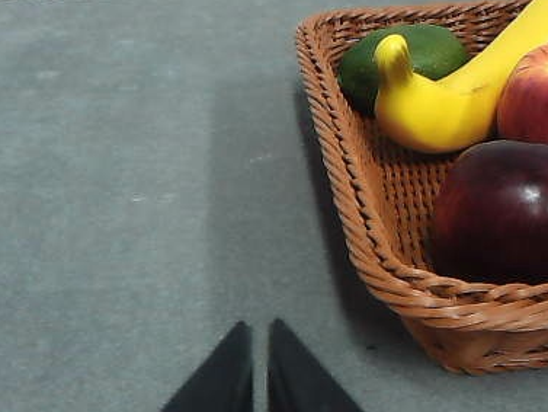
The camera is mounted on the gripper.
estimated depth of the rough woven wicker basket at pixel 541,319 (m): 0.21
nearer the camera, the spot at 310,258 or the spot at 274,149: spot at 310,258
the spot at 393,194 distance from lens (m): 0.35
